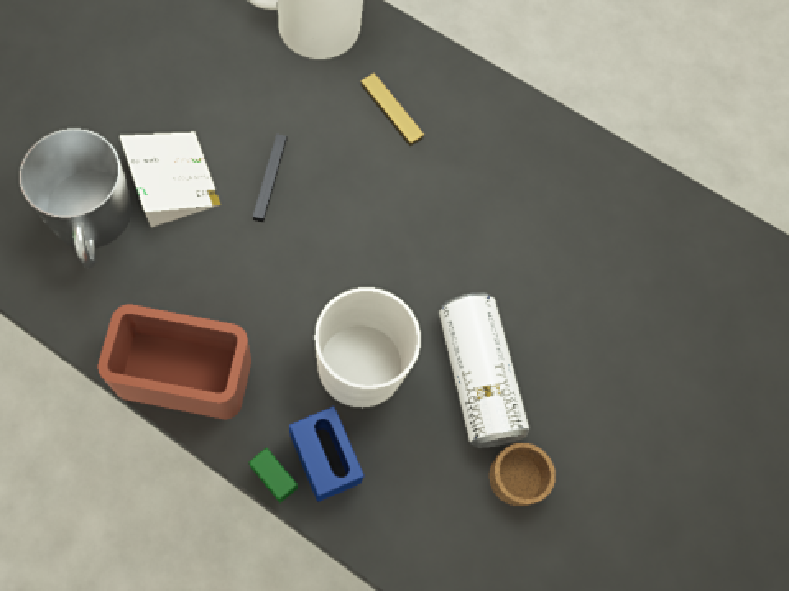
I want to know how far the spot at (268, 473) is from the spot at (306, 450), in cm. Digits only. 4.1
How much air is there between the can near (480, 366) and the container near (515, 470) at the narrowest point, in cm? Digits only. 0.5
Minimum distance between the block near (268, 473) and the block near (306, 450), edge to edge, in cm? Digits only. 1.2
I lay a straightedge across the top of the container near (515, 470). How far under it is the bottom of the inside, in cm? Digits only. 2.9
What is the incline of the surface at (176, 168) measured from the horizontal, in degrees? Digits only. 25
